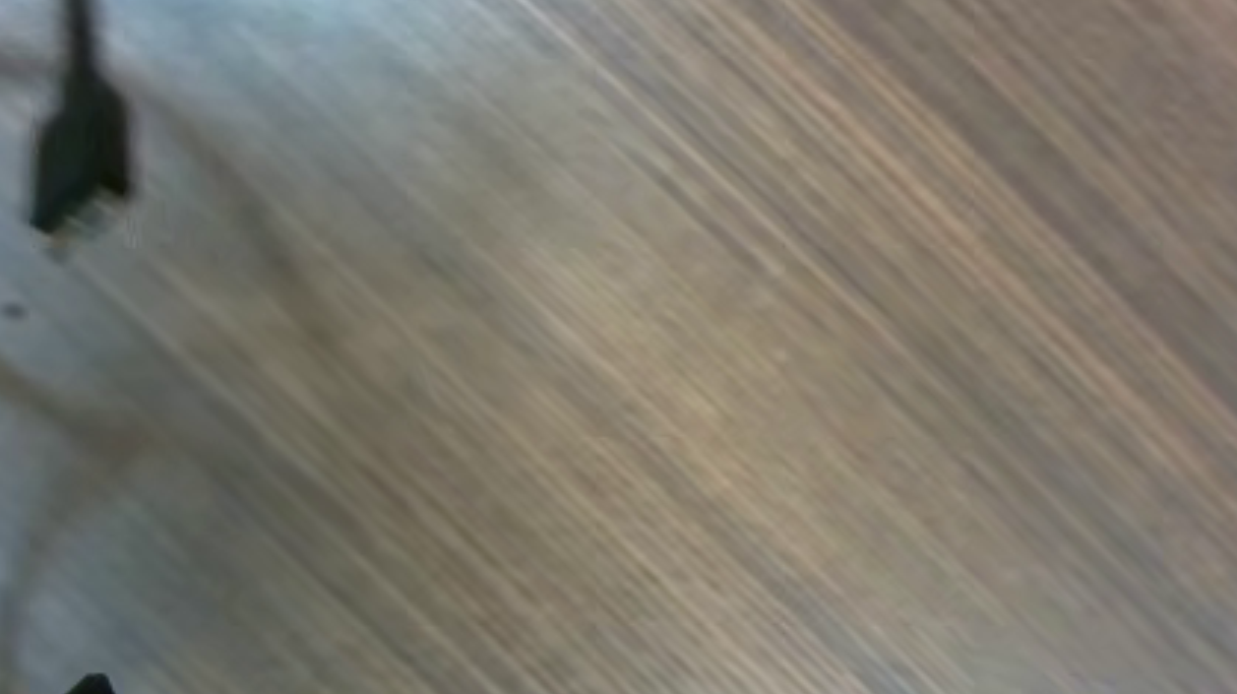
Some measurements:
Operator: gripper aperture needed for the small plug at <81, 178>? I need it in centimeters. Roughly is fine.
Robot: 2
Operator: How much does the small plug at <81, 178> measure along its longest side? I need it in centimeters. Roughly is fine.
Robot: 4
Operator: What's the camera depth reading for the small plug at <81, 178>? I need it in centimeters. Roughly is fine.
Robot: 21
